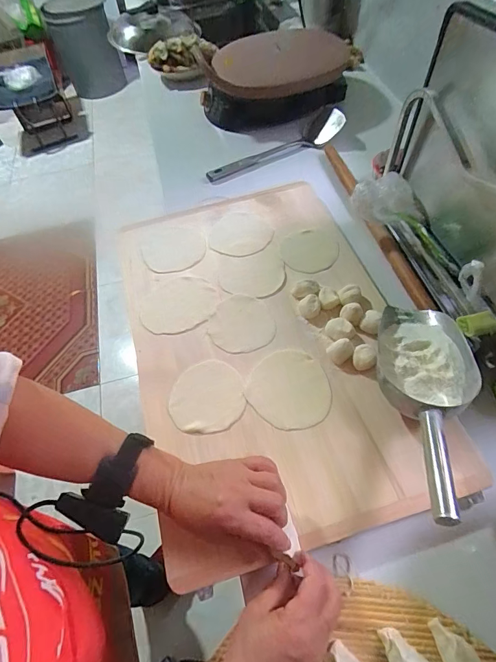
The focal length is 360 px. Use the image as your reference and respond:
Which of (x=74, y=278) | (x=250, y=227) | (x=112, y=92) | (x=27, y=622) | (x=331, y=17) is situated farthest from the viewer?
(x=112, y=92)

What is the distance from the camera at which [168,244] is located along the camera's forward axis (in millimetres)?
626

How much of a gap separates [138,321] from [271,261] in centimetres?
22.9

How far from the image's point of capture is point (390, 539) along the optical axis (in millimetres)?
396

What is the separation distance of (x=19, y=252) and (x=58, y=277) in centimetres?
25.5

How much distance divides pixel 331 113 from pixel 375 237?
1.173 feet

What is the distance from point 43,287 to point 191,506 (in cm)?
153.9

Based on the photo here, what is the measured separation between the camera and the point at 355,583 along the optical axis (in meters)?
0.369

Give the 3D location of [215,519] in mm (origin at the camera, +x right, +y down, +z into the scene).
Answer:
(-30, 173, 335)

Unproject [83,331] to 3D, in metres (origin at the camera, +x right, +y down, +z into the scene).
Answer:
(-0.675, 0.004, 1.498)

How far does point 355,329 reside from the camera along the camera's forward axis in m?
0.499

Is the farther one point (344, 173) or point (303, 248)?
point (344, 173)

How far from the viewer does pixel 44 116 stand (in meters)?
2.018

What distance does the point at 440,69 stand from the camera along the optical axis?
471 millimetres

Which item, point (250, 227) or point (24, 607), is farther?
point (250, 227)

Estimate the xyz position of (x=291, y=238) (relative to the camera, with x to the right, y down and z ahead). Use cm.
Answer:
(7.2, -15.6, 61.4)

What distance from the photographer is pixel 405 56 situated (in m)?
0.928

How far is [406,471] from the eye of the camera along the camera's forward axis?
40.9cm

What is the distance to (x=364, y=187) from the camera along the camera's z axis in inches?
22.16

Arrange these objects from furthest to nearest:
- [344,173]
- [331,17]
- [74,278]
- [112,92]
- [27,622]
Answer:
[112,92], [74,278], [331,17], [344,173], [27,622]

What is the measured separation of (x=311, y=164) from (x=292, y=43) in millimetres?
396

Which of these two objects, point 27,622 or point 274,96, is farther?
point 274,96

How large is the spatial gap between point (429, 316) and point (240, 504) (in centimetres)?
35.4
